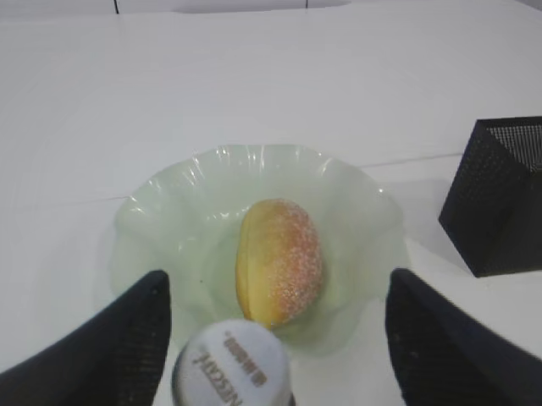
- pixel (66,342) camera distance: 8.1 centimeters
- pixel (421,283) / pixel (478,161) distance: 25.0 centimeters
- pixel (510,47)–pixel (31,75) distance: 78.1 centimeters
